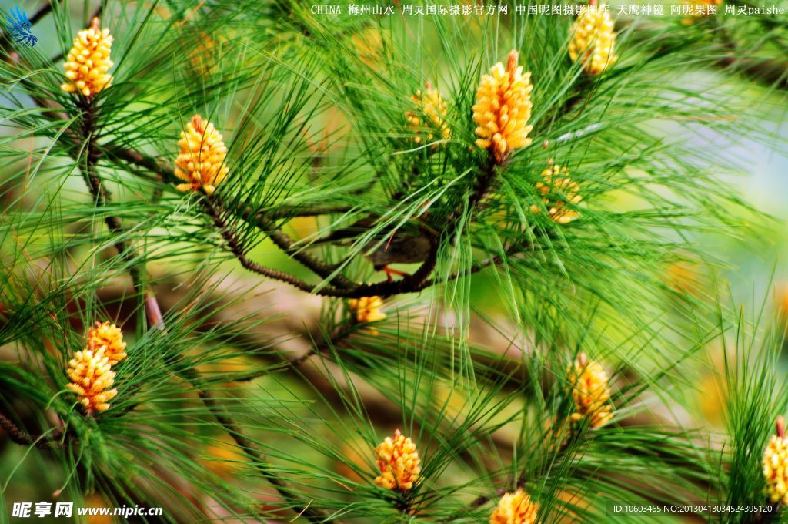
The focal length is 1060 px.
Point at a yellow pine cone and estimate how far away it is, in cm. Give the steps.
Position in the image: (503, 109)
Endpoints: (498, 162), (512, 50)
Apparent size = sqrt((512 - 498)^2 + (162 - 50)^2) = 113 px
Actual size: about 6.6 cm
Distance from the camera = focal length * actual size / apparent size = 1060 * 6.6 / 113 = 61.9 cm
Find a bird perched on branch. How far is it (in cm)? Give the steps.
Position in the image: (386, 244)
Endpoints: (312, 243), (432, 250)
Apparent size = sqrt((432 - 312)^2 + (250 - 243)^2) = 120 px
Actual size: about 8.3 cm
Distance from the camera = focal length * actual size / apparent size = 1060 * 8.3 / 120 = 73.3 cm
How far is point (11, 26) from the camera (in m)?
0.715
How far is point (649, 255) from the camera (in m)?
0.688
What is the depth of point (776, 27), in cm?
94.7
